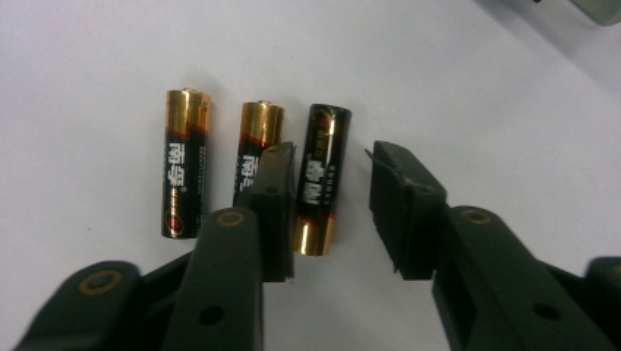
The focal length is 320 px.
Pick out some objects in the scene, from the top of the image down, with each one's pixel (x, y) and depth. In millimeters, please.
- black and gold battery: [188, 119]; 103 mm
- black and gold battery: [261, 120]; 102 mm
- black and gold battery: [321, 170]; 102 mm

